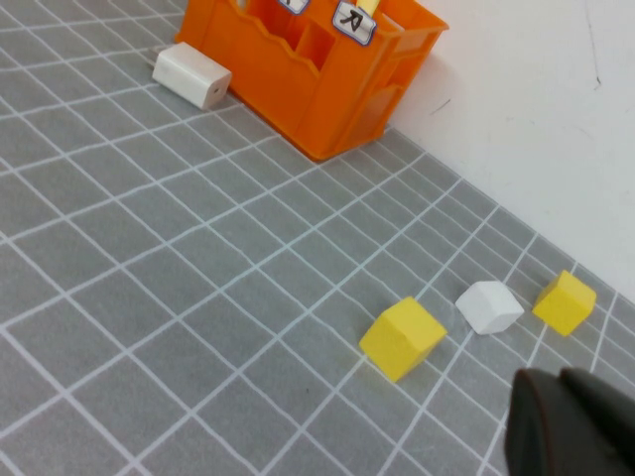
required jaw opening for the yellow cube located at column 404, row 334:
4.8 centimeters
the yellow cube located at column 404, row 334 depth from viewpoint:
37.4 centimeters
